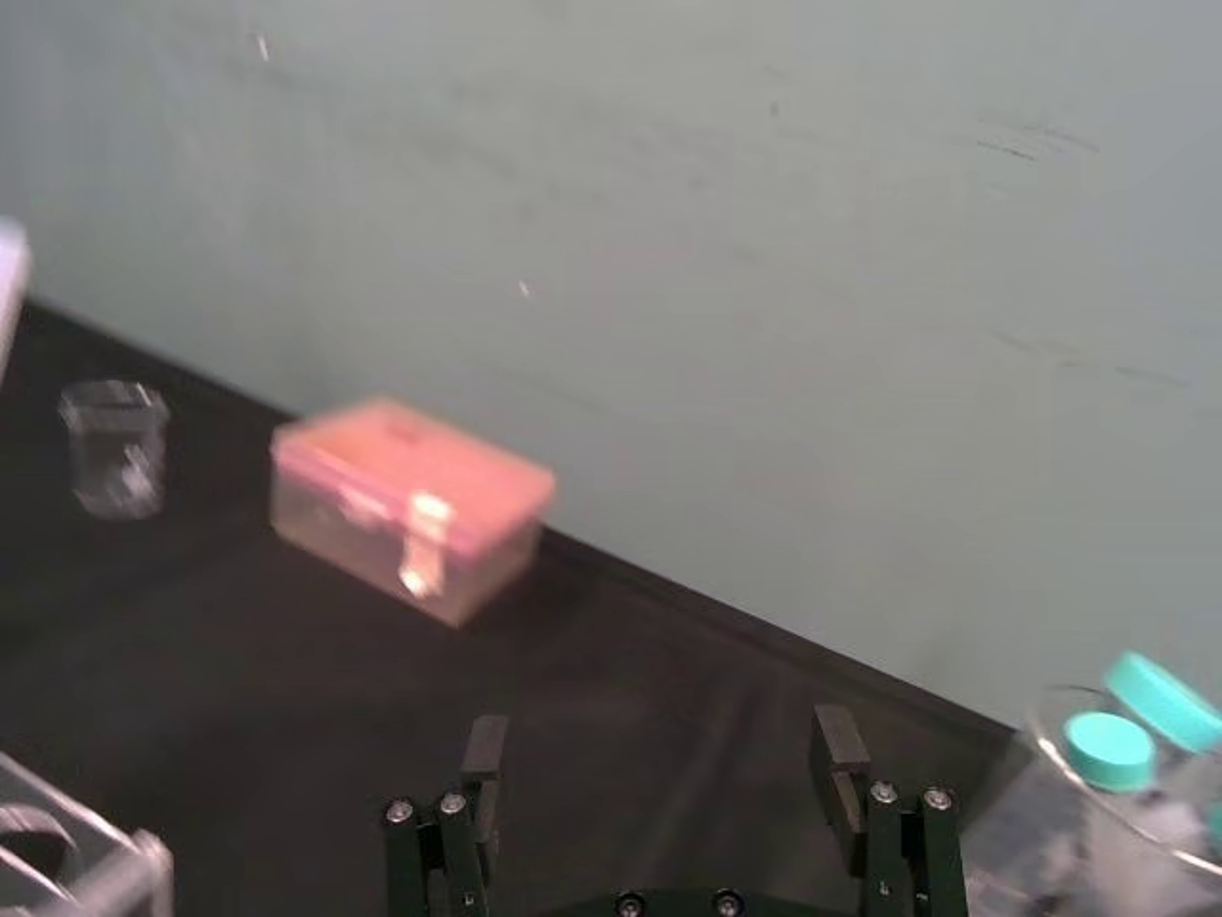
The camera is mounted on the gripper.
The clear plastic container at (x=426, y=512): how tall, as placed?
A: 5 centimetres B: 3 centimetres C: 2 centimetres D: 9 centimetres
A
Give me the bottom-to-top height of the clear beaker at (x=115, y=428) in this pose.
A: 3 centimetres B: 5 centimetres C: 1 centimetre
B
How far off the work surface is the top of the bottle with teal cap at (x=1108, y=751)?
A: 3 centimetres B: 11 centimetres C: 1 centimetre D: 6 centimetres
B
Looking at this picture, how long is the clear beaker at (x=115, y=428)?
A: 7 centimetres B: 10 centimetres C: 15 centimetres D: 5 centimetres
A
